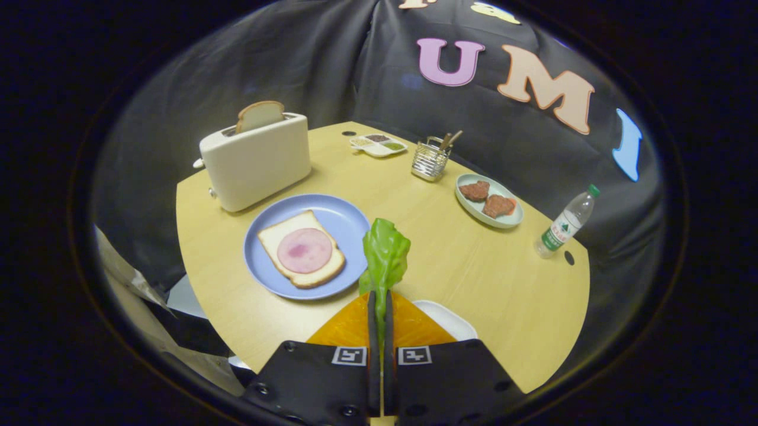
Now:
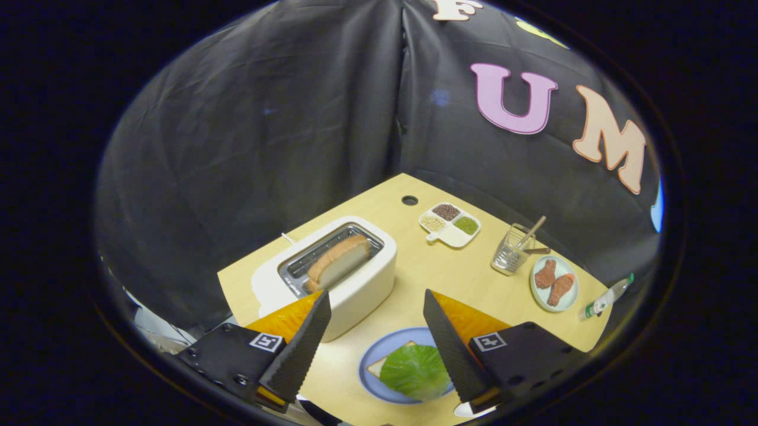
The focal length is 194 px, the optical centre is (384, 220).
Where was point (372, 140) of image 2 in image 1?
[327, 96]
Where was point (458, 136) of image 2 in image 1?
[400, 91]
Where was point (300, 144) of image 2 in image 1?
[269, 96]
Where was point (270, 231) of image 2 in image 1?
hidden
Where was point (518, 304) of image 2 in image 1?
[441, 206]
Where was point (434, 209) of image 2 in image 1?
[367, 136]
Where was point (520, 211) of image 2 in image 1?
[457, 151]
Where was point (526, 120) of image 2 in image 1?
[457, 75]
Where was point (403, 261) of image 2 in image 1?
[327, 161]
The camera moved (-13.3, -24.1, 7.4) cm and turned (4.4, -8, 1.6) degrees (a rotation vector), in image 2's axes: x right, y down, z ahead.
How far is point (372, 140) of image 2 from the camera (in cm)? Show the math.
Match in image 1: (327, 96)
Lens distortion: too large to triangulate
Estimated depth ≈ 72.0 cm
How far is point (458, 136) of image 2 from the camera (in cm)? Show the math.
Match in image 1: (400, 91)
Lens distortion: too large to triangulate
Estimated depth ≈ 64.7 cm
